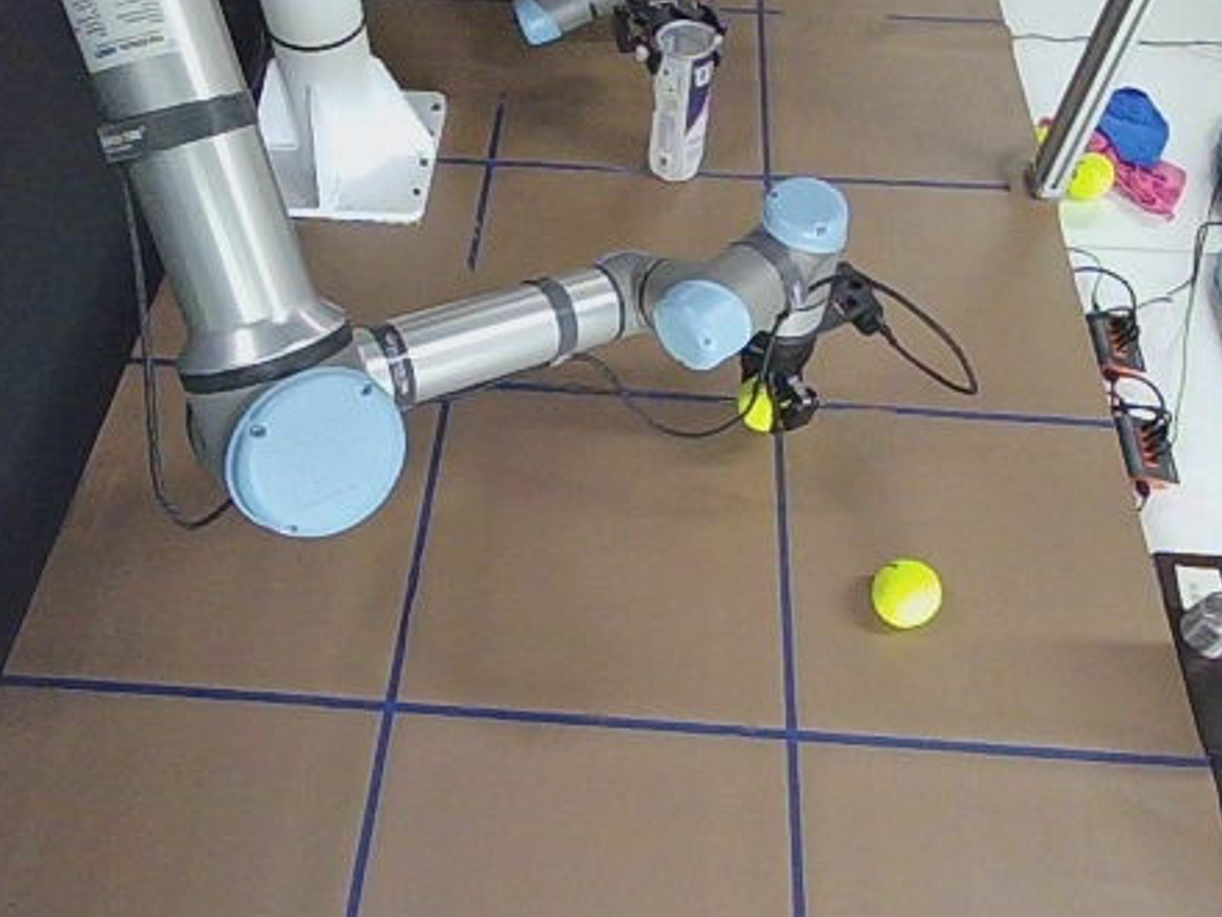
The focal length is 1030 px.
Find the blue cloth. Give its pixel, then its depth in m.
(1137, 129), 1.648 m
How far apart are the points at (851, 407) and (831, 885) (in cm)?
53.9
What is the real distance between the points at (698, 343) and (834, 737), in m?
0.425
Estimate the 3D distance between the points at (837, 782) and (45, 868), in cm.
73.7
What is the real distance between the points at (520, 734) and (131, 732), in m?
0.382
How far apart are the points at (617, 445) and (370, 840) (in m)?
0.496
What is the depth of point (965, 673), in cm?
104.3
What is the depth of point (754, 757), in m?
0.992
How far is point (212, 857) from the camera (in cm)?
94.1
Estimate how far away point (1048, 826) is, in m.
0.955
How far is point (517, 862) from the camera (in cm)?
93.7
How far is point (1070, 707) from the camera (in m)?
1.023
